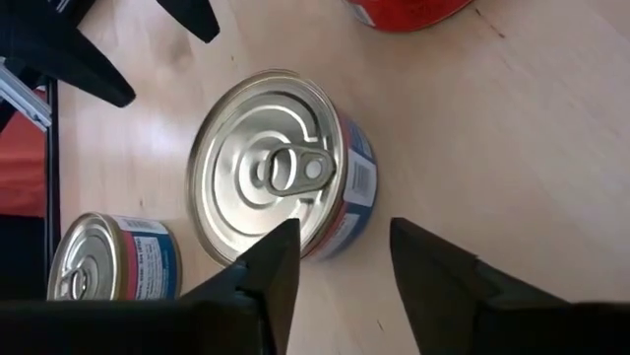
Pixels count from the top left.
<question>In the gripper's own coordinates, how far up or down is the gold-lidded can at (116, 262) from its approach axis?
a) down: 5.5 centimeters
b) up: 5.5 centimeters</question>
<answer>a)</answer>
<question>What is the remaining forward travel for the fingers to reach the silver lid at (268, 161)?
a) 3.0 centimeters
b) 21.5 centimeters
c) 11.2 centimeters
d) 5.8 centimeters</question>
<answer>a)</answer>
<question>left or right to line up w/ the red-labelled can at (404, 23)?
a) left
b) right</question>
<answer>b)</answer>
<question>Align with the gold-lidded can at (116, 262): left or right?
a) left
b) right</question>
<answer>a)</answer>
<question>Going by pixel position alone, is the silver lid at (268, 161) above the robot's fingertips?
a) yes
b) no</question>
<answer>a)</answer>
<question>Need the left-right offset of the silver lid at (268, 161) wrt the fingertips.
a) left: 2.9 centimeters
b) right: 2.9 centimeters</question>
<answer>a)</answer>
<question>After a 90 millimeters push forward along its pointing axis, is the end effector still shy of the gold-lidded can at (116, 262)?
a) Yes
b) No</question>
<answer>b)</answer>
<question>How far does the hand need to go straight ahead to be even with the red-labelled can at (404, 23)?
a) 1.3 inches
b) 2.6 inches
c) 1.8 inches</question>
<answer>b)</answer>
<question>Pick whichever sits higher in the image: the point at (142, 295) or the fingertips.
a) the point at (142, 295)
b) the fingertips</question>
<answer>b)</answer>
